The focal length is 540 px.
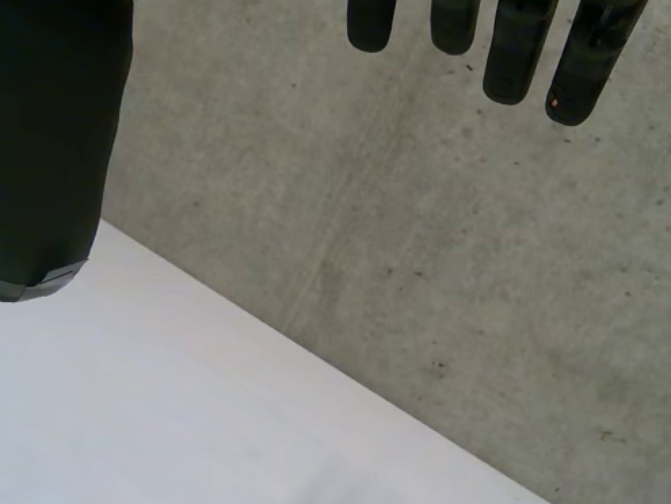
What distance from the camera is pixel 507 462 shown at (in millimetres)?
654

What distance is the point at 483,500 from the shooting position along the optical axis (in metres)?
0.573

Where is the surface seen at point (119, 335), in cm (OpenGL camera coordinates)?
(-22.3, -8.6, -56.3)

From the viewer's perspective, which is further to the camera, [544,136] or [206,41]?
[206,41]

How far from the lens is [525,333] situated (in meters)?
0.639

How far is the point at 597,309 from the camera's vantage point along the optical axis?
607 mm

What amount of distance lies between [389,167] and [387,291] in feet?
0.534

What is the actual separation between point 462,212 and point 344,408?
0.276m

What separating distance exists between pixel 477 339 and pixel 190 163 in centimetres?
48.5

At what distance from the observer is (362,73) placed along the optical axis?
0.698m

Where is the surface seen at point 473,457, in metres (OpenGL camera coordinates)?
(0.171, -0.253, -0.662)

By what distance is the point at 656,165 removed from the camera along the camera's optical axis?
575mm

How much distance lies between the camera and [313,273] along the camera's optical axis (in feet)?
2.424

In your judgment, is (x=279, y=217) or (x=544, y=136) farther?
(x=279, y=217)

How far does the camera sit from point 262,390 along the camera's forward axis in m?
0.585

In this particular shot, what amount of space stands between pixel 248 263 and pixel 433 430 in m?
0.339

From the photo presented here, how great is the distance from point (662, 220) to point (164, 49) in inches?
28.41

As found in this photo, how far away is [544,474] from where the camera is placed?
63.9 cm

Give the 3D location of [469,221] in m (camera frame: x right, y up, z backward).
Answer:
(0.166, 0.038, -0.656)

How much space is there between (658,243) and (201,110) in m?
0.631
